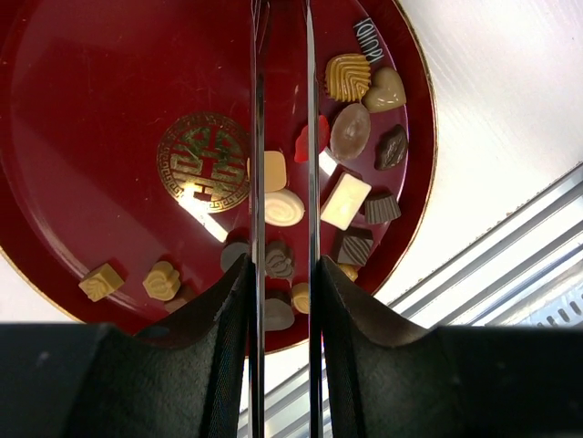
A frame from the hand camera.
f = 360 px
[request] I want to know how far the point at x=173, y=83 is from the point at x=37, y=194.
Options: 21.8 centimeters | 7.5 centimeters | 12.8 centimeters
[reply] 12.8 centimeters
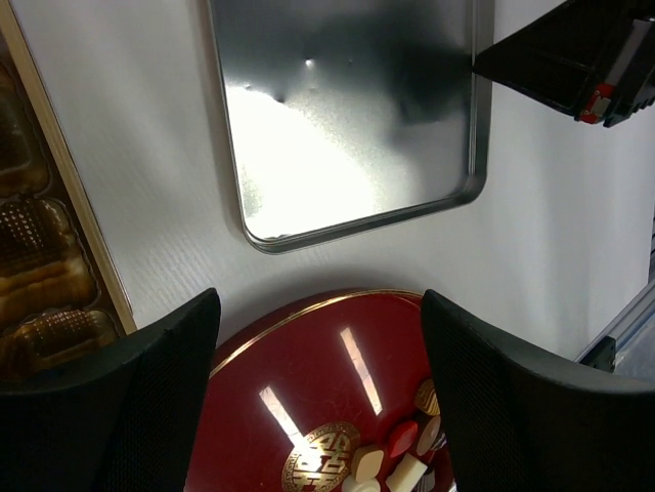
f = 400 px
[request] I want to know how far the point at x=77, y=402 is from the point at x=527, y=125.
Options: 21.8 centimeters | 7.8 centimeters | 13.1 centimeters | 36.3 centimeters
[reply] 36.3 centimeters
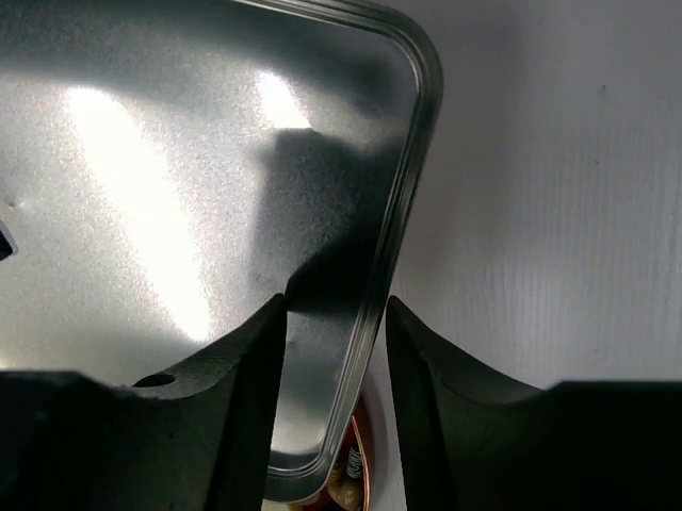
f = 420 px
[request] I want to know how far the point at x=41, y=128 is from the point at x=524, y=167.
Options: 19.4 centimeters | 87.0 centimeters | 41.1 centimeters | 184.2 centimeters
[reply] 19.4 centimeters
